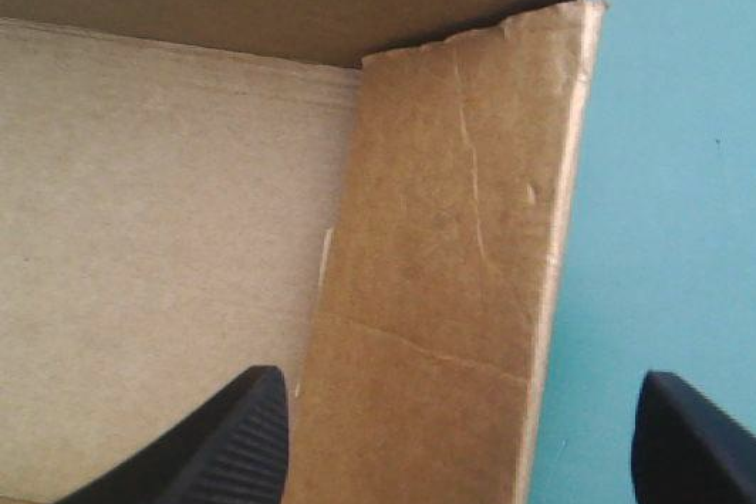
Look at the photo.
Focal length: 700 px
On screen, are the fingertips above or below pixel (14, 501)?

above

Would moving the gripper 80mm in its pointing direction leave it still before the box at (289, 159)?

yes

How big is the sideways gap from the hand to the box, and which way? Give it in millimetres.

left: 62

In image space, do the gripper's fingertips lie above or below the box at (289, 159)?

below

